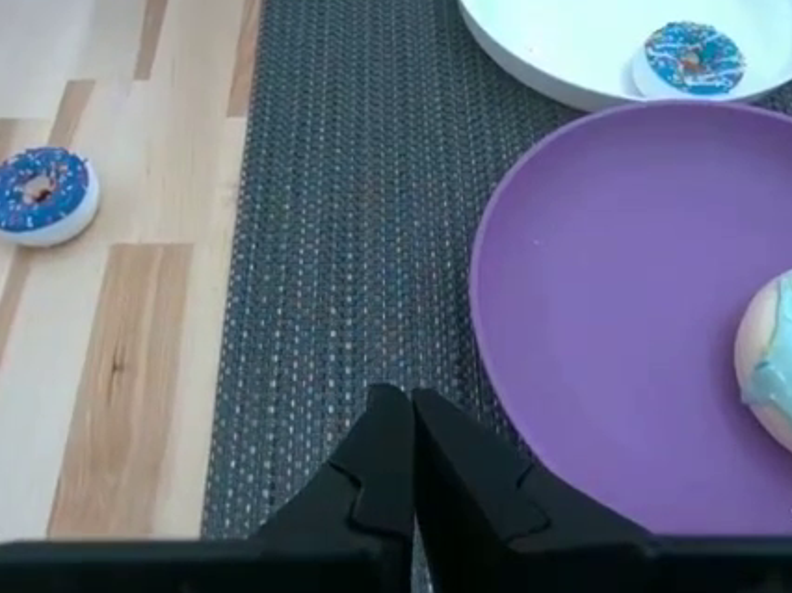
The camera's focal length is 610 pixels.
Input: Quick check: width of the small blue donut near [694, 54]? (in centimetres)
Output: About 4.3 centimetres.
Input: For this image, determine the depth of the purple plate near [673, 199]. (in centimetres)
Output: I'd say 26.4 centimetres.
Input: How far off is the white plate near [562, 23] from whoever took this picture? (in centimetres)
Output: I'd say 31.7 centimetres.
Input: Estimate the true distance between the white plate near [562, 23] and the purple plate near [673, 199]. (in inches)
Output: Approximately 4.7 inches.
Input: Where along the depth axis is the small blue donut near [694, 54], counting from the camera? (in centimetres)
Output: Somewhere near 28.2 centimetres.
